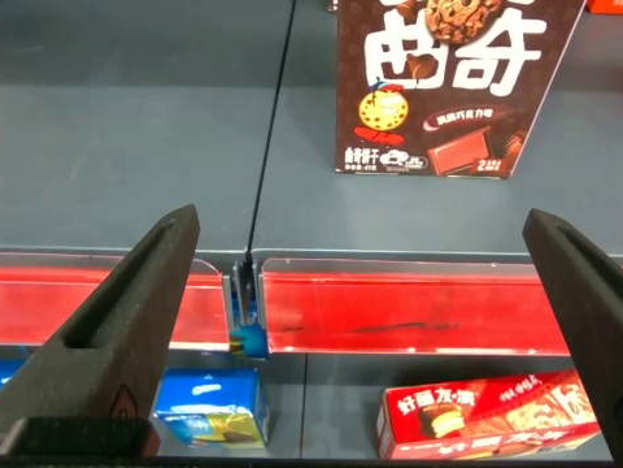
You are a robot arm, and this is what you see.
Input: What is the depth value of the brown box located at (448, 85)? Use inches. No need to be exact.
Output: 8
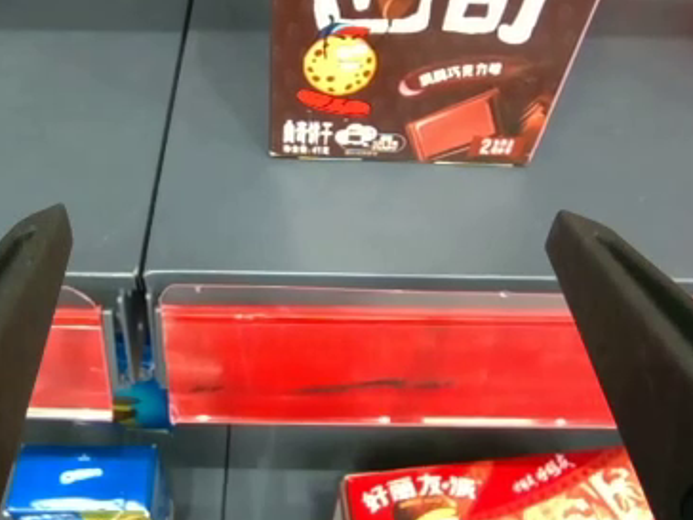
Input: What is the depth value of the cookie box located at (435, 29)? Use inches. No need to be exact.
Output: 8
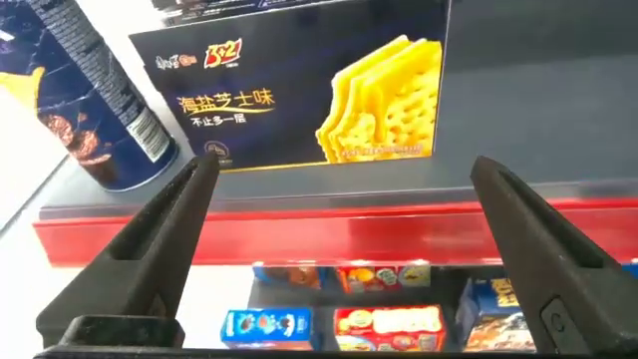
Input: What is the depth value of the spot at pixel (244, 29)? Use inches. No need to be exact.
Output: 6
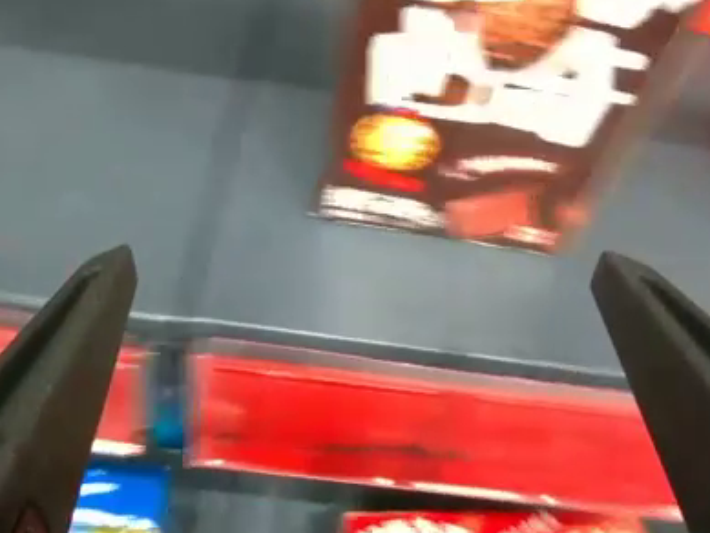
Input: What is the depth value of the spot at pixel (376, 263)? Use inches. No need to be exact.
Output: 9
